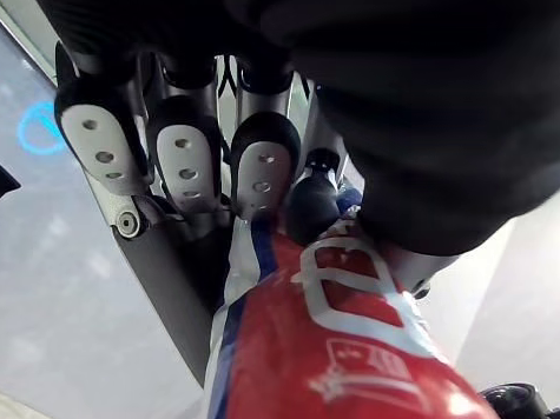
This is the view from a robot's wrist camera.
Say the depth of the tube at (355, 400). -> 5.5cm
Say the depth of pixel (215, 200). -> 13.1cm
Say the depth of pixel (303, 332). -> 7.0cm
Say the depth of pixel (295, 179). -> 13.1cm
